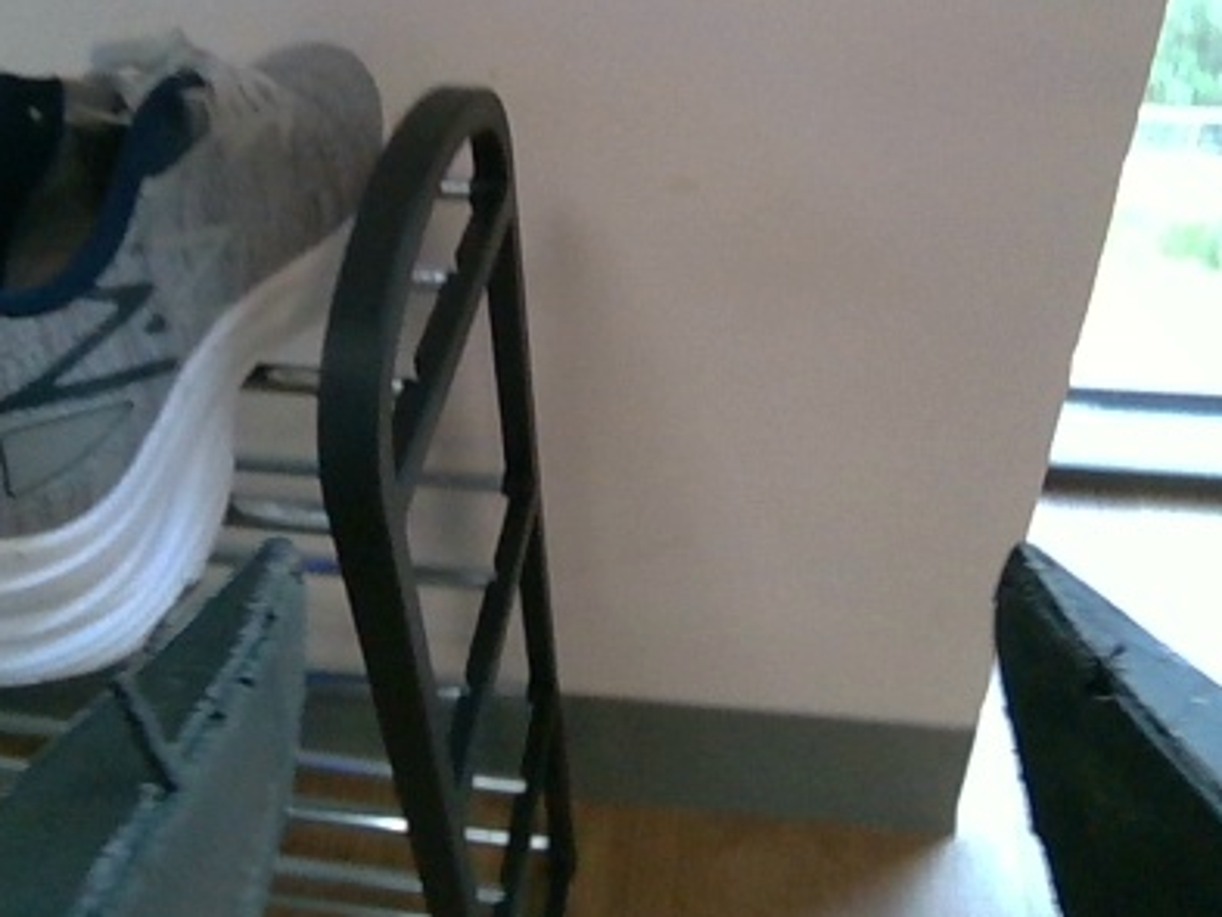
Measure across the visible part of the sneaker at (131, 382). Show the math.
True span ≈ 14.0 cm
Edges: (40, 78), (191, 578)
Span in pixels = √((191 − 40)² + (578 − 78)²) = 522 px
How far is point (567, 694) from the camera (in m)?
0.716
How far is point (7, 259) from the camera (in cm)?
32.0
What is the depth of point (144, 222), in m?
0.305
